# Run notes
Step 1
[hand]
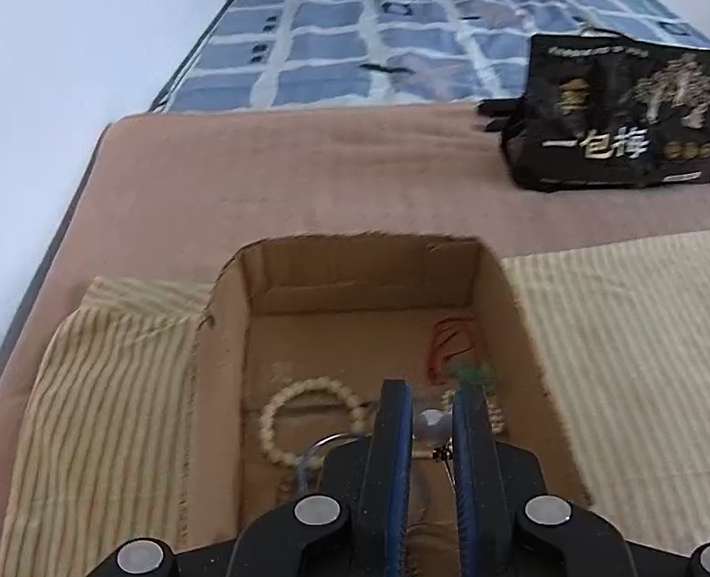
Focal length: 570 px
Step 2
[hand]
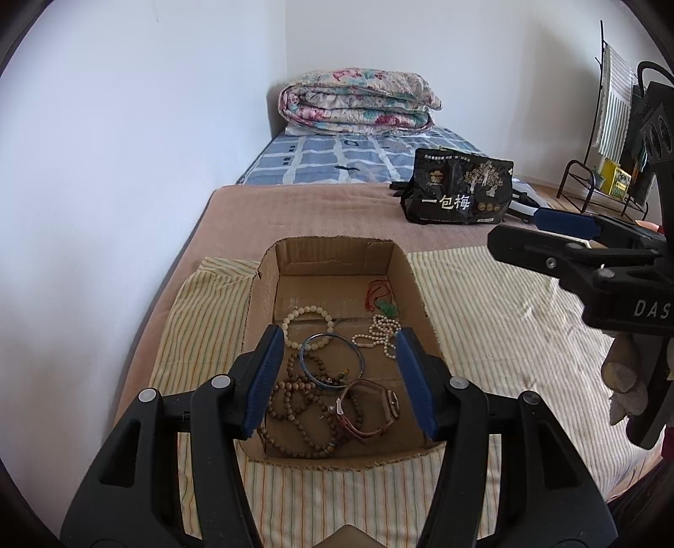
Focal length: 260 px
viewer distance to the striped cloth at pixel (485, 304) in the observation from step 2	33.1 cm
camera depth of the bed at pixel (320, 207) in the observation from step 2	52.5 cm
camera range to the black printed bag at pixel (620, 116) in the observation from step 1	46.3 cm
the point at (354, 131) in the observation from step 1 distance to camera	58.4 cm
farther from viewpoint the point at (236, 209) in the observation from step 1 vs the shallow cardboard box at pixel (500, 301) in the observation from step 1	The point at (236, 209) in the observation from step 1
